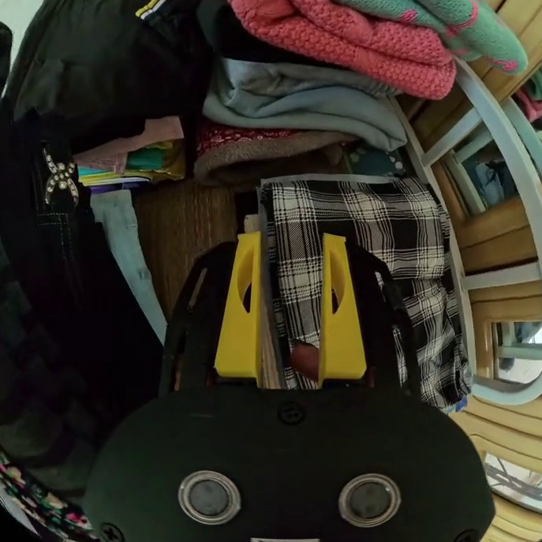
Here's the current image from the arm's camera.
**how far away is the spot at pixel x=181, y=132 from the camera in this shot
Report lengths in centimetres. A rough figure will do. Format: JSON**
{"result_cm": 30}

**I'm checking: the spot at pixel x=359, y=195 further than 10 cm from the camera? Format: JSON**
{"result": true}

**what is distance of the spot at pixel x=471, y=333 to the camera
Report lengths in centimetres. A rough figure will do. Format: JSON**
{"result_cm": 41}

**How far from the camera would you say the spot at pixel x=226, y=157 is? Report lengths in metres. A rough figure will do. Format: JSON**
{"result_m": 0.32}

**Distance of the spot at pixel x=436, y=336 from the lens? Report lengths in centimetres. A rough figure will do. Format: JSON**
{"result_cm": 30}

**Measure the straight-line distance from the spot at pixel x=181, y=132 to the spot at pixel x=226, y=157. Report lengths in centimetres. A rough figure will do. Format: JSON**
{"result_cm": 9}

